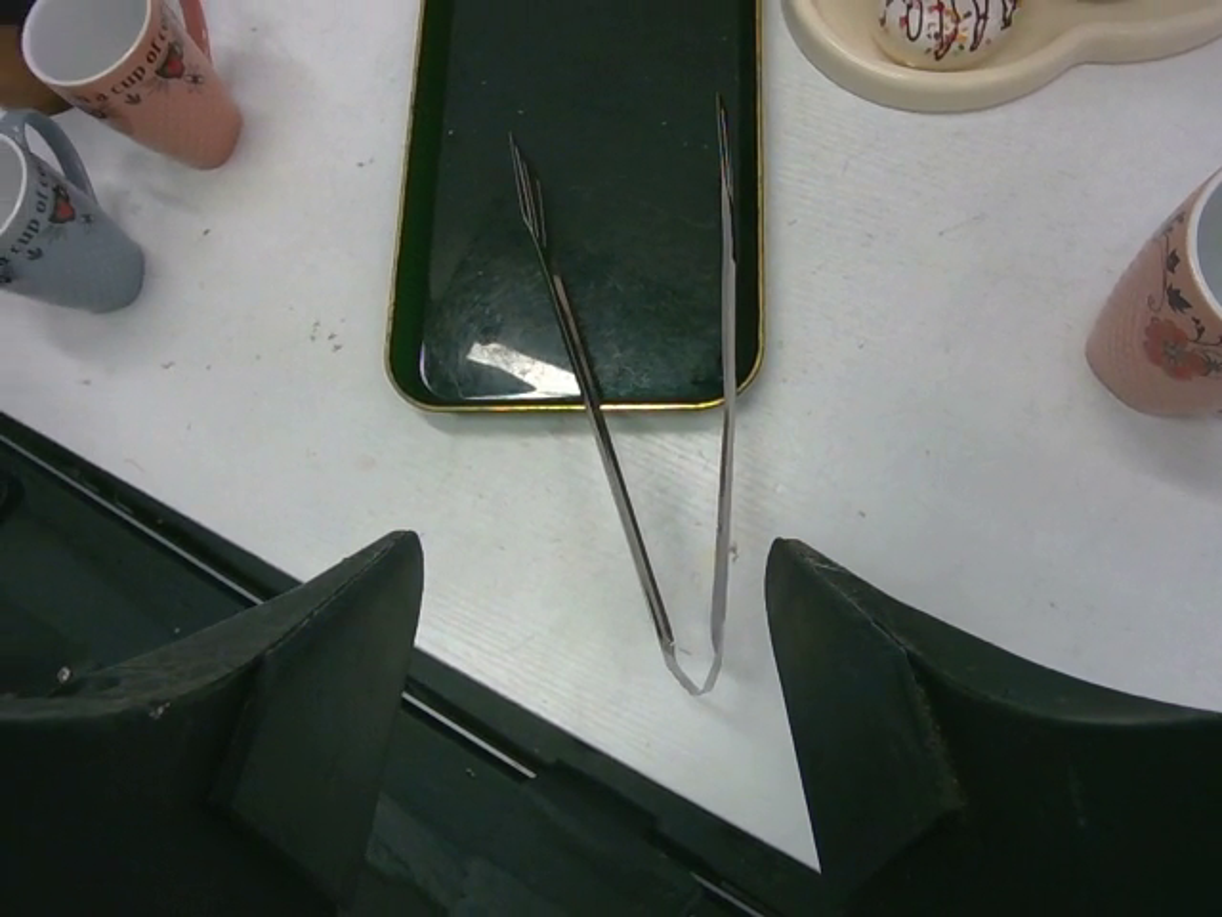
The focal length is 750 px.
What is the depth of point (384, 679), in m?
0.124
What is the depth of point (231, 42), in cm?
45.2
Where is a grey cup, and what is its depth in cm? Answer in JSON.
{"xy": [65, 256], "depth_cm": 37.8}
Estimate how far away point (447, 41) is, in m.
0.420
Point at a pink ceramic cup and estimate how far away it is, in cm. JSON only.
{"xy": [121, 58], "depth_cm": 37.6}
